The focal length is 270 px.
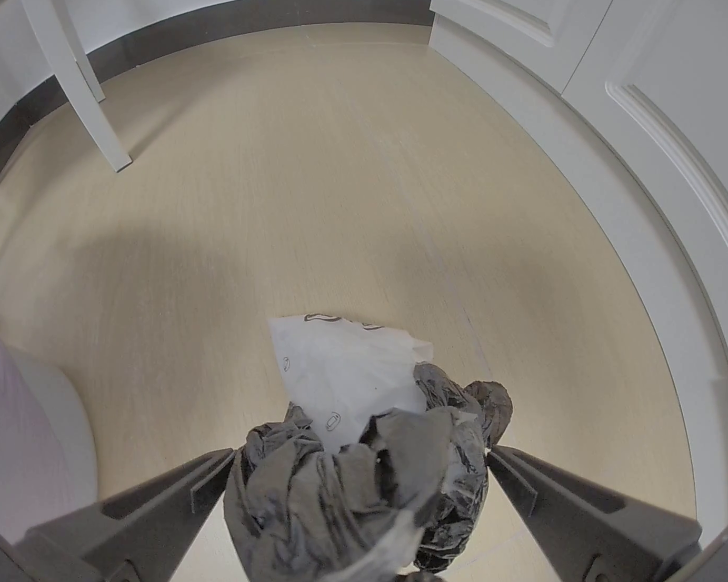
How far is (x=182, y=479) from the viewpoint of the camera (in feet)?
0.19

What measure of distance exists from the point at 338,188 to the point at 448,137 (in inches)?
7.04

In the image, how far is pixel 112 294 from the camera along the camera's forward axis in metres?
0.20

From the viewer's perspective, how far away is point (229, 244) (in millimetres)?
229

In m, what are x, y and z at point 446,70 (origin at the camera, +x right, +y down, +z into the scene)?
(0.160, -0.432, 0.444)

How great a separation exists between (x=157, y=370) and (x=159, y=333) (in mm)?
31

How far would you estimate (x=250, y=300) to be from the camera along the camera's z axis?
0.21 m

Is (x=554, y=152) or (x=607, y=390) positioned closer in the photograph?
(x=607, y=390)

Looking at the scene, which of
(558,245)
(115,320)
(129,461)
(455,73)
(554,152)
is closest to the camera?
(129,461)

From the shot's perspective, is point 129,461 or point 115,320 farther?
point 115,320

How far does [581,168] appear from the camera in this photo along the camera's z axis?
0.29 meters

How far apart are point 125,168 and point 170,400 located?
314 mm

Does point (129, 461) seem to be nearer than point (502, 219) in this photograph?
Yes

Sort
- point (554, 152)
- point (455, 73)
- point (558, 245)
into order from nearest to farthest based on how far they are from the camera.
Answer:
point (558, 245) < point (554, 152) < point (455, 73)

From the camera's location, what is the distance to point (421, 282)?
0.747 feet

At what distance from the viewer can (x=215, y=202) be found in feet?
0.82

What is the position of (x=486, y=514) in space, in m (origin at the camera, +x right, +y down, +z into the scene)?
(0.091, 0.161, 0.151)

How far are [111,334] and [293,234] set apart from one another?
0.19m

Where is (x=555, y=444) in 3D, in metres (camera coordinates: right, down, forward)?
(0.160, 0.123, 0.176)

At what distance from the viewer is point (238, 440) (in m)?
0.16

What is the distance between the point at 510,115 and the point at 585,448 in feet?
1.58

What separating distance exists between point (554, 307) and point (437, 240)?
5.19 inches

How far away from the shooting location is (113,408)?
0.515 ft
